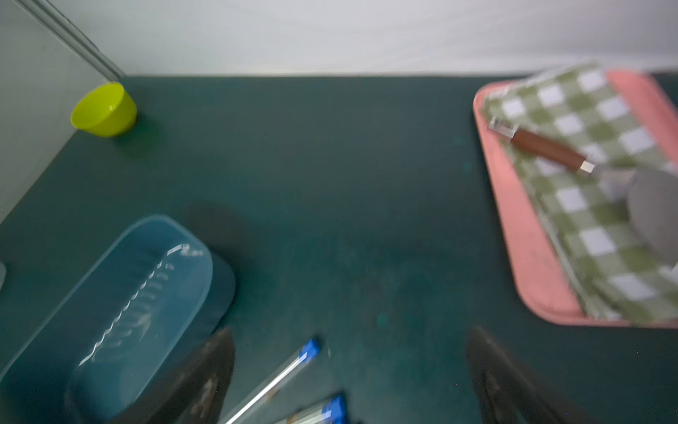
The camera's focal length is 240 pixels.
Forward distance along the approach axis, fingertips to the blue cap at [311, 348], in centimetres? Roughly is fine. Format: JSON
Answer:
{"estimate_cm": 11}
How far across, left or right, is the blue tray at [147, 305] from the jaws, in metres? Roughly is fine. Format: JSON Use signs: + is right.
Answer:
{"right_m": -0.28}
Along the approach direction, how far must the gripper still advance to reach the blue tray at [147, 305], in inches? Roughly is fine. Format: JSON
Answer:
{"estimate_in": 7}
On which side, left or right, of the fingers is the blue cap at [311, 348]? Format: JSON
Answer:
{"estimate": "left"}
